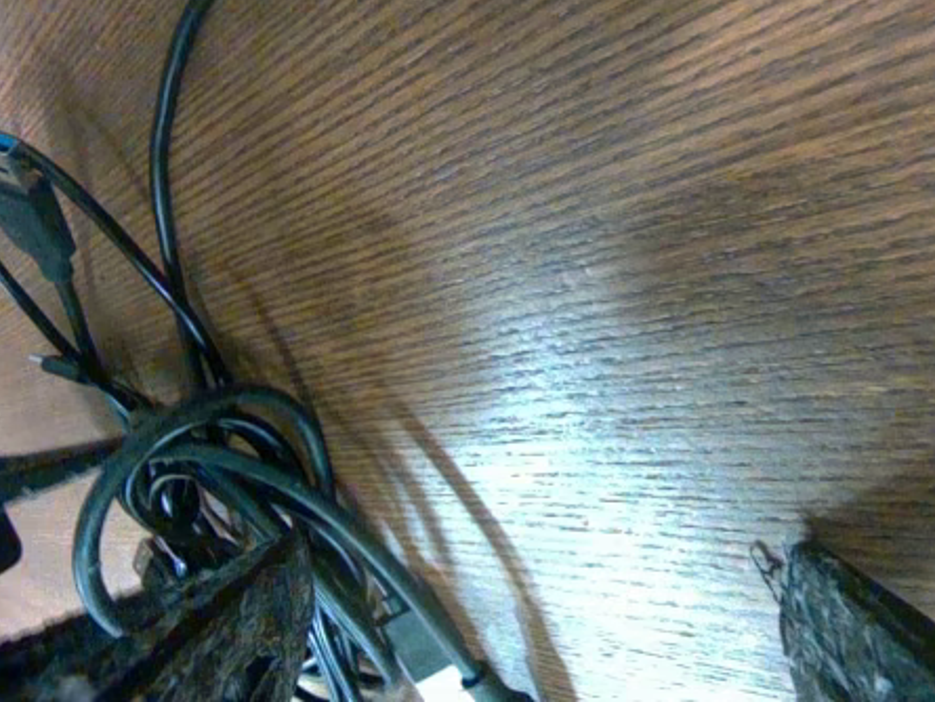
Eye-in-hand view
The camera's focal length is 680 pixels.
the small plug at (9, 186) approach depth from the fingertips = 98 mm
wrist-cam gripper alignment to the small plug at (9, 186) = left: 139 mm; up: 31 mm
